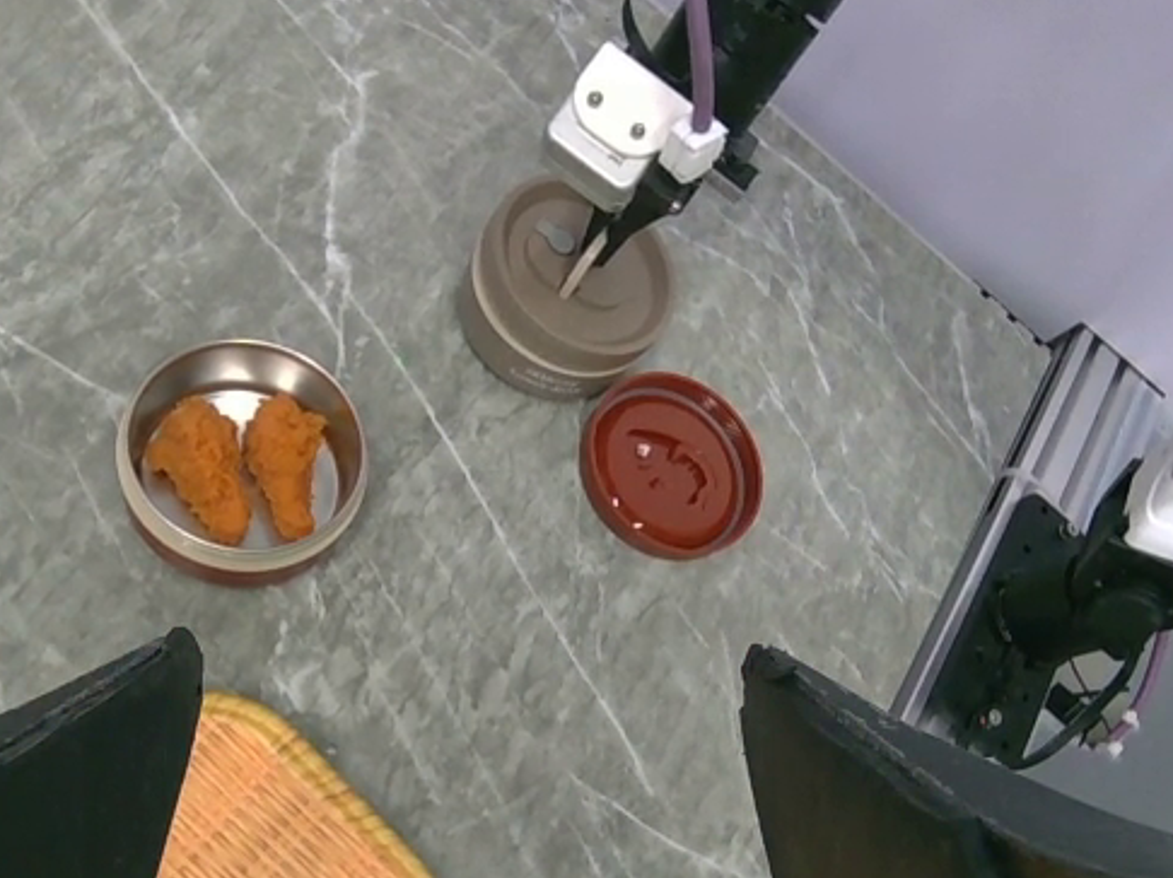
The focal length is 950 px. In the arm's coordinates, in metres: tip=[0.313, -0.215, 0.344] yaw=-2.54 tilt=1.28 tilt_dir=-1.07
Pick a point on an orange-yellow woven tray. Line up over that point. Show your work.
Orange-yellow woven tray: at (281, 857)
Where the gripper would land: (274, 835)
Gap right in the picture ≈ 0.004 m
Gap up in the picture ≈ -0.009 m
Picture right, in the arm's axes = (cos(yaw), sin(yaw)) = (cos(-2.54), sin(-2.54)) = (-0.824, -0.566)
Picture up, in the arm's axes = (-sin(yaw), cos(yaw)) = (0.566, -0.824)
Move = gap right × picture right + gap up × picture up = 0.004 × (-0.824, -0.566) + (-0.009) × (0.566, -0.824) = (-0.008, 0.005) m
Target = tip + move = (0.313, -0.215) + (-0.008, 0.005) = (0.305, -0.210) m
Length of the move = √((-0.008)² + 0.005²) = 0.009 m
Lined up before the move (within 0.02 m)? 0.009 < 0.02, so yes
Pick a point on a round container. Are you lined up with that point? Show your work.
Round container: at (237, 375)
Where the gripper would land: (274, 835)
Gap right in the picture ≈ -0.042 m
Gap up in the picture ≈ 0.216 m
Picture right, in the arm's axes = (cos(yaw), sin(yaw)) = (cos(-2.54), sin(-2.54)) = (-0.824, -0.566)
Picture up, in the arm's axes = (-sin(yaw), cos(yaw)) = (0.566, -0.824)
Move = gap right × picture right + gap up × picture up = -0.042 × (-0.824, -0.566) + 0.216 × (0.566, -0.824) = (0.157, -0.154) m
Target = tip + move = (0.313, -0.215) + (0.157, -0.154) = (0.470, -0.369) m
Length of the move = √(0.157² + (-0.154)²) = 0.220 m
Lined up (within 0.02 m)? 0.220 ≥ 0.02, so no
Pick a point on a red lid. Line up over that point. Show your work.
Red lid: at (667, 454)
Where the gripper would land: (274, 835)
Gap right in the picture ≈ 0.213 m
Gap up in the picture ≈ 0.234 m
Picture right, in the arm's axes = (cos(yaw), sin(yaw)) = (cos(-2.54), sin(-2.54)) = (-0.824, -0.566)
Picture up, in the arm's axes = (-sin(yaw), cos(yaw)) = (0.566, -0.824)
Move = gap right × picture right + gap up × picture up = 0.213 × (-0.824, -0.566) + 0.234 × (0.566, -0.824) = (-0.043, -0.313) m
Target = tip + move = (0.313, -0.215) + (-0.043, -0.313) = (0.270, -0.528) m
Length of the move = √((-0.043)² + (-0.313)²) = 0.316 m
Lined up before the move (within 0.02 m)? 0.316 ≥ 0.02, so no
